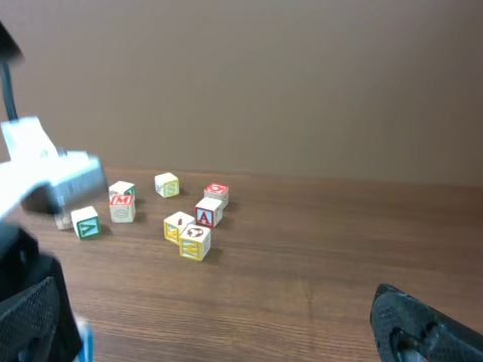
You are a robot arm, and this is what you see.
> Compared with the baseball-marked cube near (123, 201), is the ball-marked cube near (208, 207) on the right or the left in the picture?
Right.
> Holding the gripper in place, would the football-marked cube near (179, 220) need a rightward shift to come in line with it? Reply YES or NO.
YES.
